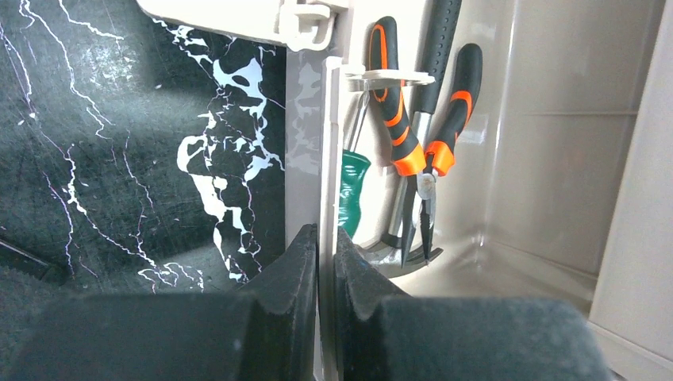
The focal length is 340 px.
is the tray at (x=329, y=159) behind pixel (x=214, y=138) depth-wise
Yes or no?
no
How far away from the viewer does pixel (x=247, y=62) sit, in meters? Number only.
0.193
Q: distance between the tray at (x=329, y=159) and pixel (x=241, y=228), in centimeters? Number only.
11.7
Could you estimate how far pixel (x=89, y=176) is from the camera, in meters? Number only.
0.167
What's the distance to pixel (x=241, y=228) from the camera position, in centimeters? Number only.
20.9
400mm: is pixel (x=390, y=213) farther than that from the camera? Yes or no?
no
